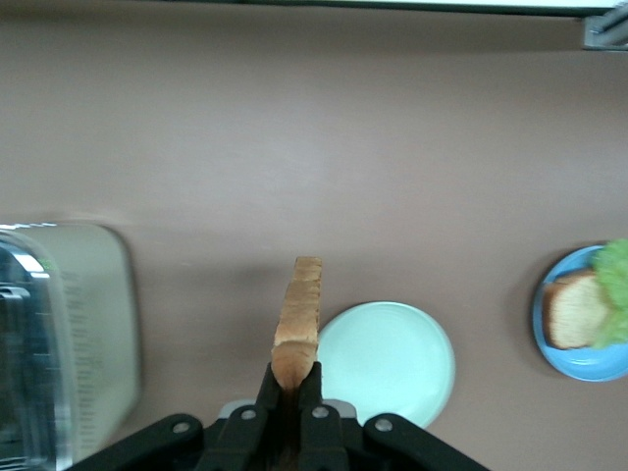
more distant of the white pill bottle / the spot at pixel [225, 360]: no white pill bottle in this image
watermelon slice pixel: watermelon slice not found
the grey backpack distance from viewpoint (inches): can't see any grey backpack
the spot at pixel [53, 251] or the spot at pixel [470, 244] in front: spot at pixel [53, 251]
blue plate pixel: [581, 366]
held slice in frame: 1
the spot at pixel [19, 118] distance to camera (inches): 18.2
